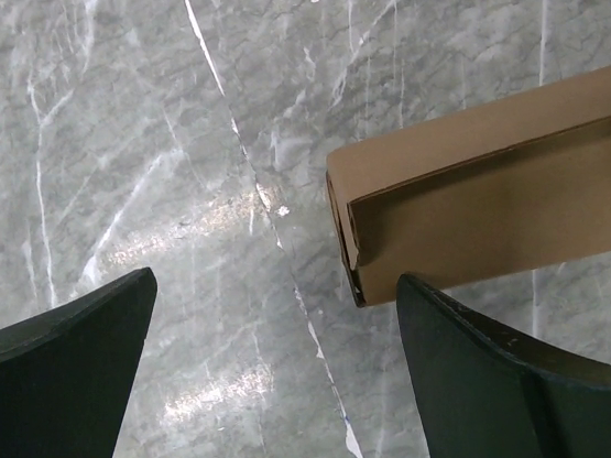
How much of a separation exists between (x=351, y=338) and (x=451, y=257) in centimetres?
10.7

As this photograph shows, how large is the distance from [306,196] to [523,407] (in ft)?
0.61

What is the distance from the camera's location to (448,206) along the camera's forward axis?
5.83 inches

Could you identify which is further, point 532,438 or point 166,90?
point 166,90

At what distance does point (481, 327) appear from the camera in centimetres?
9.7

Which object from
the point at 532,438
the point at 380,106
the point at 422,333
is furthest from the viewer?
the point at 380,106

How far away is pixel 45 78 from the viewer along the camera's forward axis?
25.3 cm

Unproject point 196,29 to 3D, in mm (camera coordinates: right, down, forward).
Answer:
(-63, -116, 247)

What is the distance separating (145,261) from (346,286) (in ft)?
0.39

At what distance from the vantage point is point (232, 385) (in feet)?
0.82

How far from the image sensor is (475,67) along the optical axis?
0.24 metres

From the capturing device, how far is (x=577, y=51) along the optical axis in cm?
23.6

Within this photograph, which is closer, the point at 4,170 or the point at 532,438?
the point at 532,438

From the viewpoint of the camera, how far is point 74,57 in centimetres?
25.1

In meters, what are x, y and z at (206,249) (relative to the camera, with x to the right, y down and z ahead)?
(-0.058, 0.012, 0.250)

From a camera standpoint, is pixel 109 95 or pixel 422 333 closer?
pixel 422 333

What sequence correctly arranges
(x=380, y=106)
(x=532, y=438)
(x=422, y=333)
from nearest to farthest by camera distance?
1. (x=532, y=438)
2. (x=422, y=333)
3. (x=380, y=106)

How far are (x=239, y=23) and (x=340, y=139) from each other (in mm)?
89

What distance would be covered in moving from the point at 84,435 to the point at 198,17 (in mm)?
227

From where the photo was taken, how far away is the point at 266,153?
246mm

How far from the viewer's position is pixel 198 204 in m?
0.25

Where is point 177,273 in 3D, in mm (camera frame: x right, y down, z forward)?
(-75, 26, 251)

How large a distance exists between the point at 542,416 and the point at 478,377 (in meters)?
0.02
